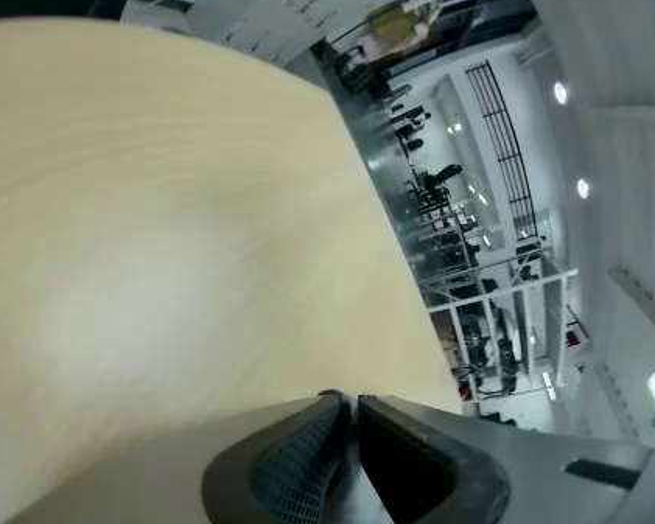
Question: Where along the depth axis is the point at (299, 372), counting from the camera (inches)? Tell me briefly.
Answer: Looks like 6.3 in.

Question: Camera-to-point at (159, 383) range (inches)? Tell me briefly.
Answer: Looks like 3.4 in.

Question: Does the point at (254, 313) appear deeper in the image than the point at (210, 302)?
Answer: yes

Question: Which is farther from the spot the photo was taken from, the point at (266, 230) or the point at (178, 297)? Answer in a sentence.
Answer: It would be the point at (266, 230).

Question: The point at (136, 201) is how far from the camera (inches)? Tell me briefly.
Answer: Approximately 4.1 in.

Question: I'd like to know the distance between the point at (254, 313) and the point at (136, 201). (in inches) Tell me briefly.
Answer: Straight line: 3.7 in.

